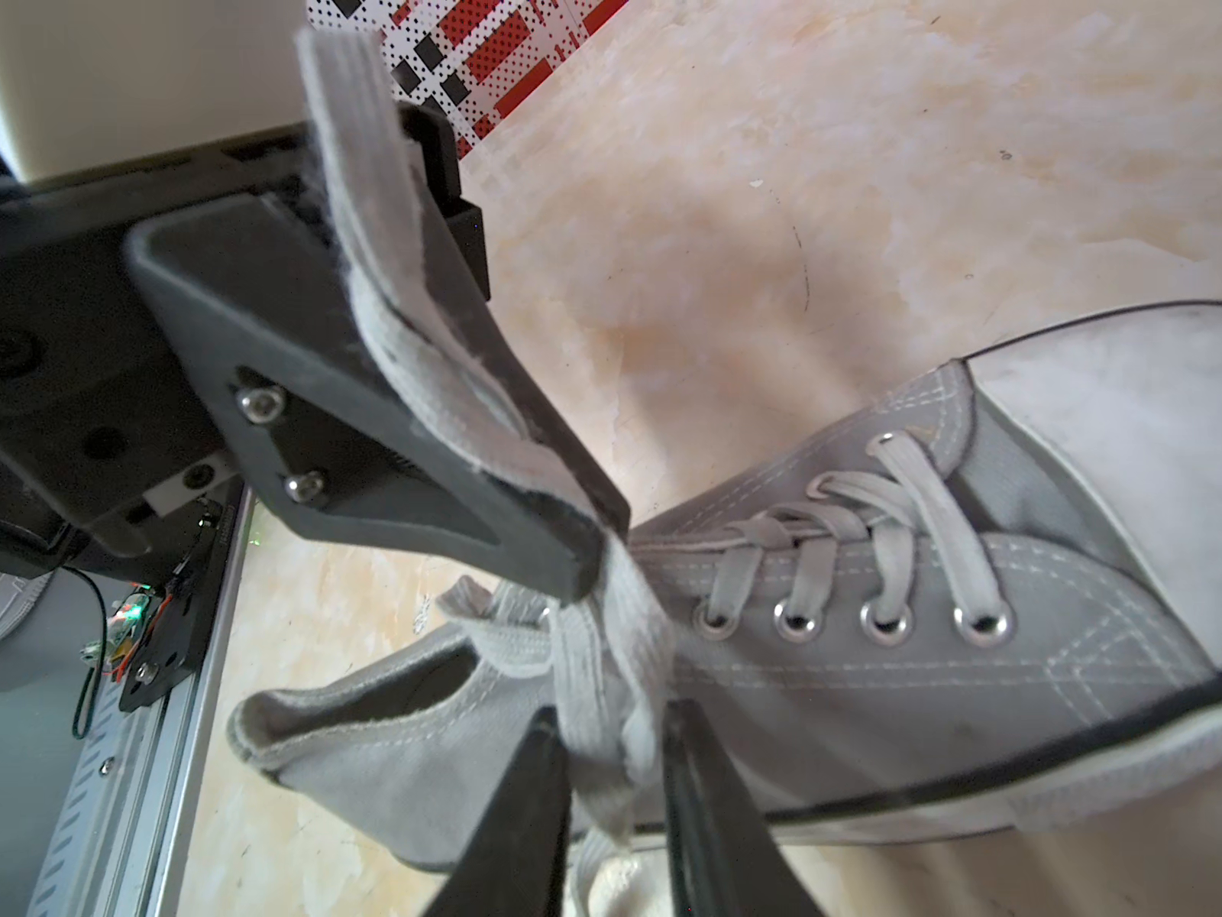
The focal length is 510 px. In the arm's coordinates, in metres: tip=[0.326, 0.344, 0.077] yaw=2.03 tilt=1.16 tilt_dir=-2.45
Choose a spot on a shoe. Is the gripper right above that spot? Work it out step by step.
Shoe: pixel (1000, 609)
Spot straight below the gripper: (612, 744)
Gap right in the picture ≈ 0.069 m
Gap up in the picture ≈ 0.018 m
Picture right, in the arm's axes = (cos(yaw), sin(yaw)) = (cos(2.03), sin(2.03)) = (-0.443, 0.896)
Picture up, in the arm's axes = (-sin(yaw), cos(yaw)) = (-0.896, -0.443)
Move = gap right × picture right + gap up × picture up = 0.069 × (-0.443, 0.896) + 0.018 × (-0.896, -0.443) = (-0.047, 0.054) m
Goal = tip + move = (0.326, 0.344) + (-0.047, 0.054) = (0.279, 0.398) m
Length of the move = √((-0.047)² + 0.054²) = 0.072 m
Lined up (within 0.02 m)? 0.072 ≥ 0.02, so no
